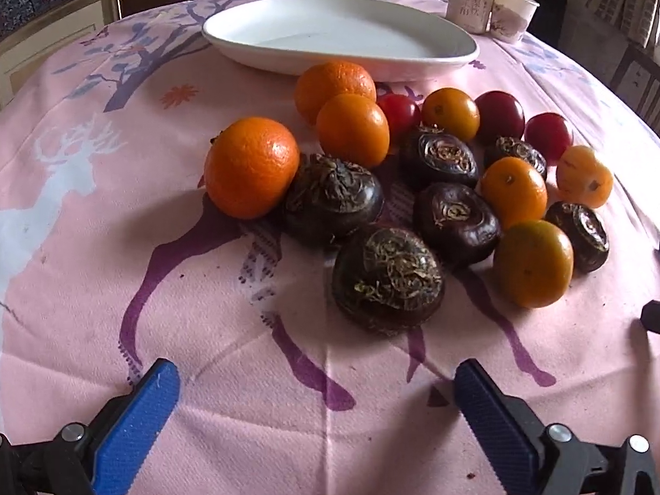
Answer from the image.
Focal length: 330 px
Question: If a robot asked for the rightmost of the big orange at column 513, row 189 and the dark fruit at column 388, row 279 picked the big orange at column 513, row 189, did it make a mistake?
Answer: No

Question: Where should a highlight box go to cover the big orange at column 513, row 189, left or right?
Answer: Right

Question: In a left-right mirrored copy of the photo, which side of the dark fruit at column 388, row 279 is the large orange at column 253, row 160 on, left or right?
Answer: Right

